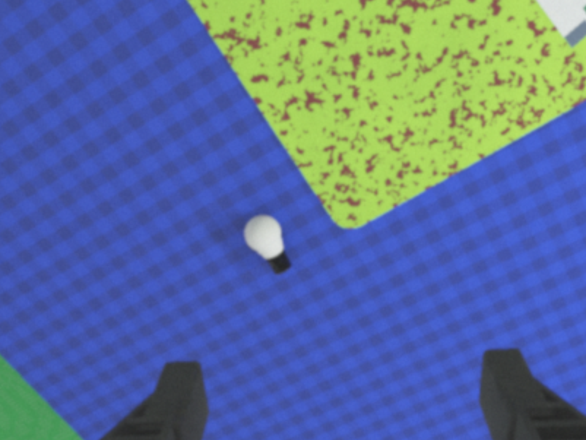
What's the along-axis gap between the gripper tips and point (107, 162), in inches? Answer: Point (107, 162) is 7.1 inches ahead.
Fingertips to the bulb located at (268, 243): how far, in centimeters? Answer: About 16.5 centimeters straight-line.
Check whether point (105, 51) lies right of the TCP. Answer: No
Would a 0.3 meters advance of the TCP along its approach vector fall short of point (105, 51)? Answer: No
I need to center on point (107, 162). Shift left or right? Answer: Left, I think.
